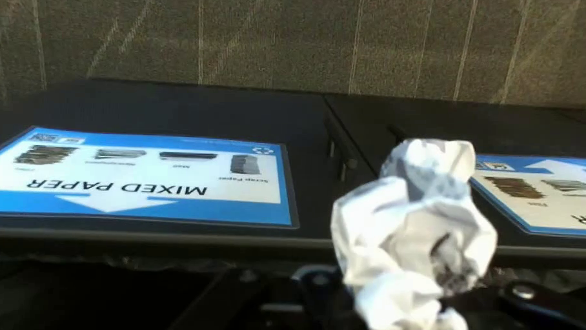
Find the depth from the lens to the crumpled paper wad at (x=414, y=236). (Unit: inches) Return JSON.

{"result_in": 4.6}

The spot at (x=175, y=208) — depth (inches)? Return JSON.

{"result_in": 14.5}

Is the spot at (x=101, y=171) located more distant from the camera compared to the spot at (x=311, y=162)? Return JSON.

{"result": false}

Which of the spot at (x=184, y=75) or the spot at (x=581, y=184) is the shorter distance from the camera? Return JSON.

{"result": "spot at (x=581, y=184)"}

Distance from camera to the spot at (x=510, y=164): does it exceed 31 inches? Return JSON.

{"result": false}

